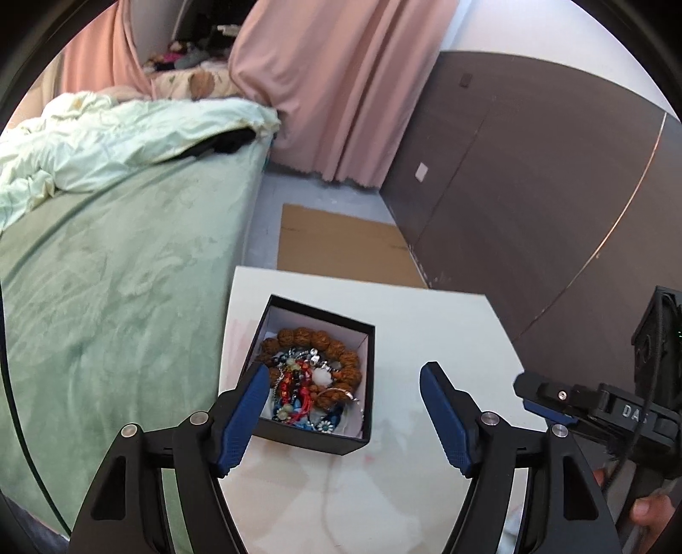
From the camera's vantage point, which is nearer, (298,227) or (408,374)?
(408,374)

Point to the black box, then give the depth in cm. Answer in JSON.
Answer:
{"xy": [311, 439], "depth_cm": 17.6}

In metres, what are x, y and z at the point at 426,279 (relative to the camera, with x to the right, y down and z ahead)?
(0.395, -0.080, 1.213)

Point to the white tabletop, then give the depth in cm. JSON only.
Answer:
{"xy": [426, 324], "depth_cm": 36.0}

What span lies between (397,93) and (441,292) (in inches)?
56.05

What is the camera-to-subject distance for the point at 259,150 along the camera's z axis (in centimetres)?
67.5

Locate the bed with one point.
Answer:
[107, 298]

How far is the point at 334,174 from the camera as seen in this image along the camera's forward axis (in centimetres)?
157.5

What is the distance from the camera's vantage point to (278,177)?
153.3 cm

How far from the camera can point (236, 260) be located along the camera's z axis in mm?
379

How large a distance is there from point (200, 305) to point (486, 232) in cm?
95.2

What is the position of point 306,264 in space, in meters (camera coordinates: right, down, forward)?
(-0.148, -0.130, 1.049)

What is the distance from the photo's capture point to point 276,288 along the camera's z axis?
0.321 meters

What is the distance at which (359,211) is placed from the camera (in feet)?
4.954

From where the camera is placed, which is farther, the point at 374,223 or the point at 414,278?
the point at 374,223

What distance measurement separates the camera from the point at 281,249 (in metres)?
1.063

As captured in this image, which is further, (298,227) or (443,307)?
(298,227)

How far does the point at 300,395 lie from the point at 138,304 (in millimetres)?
215

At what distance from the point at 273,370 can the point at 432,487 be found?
0.651 ft

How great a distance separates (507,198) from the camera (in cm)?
75.7
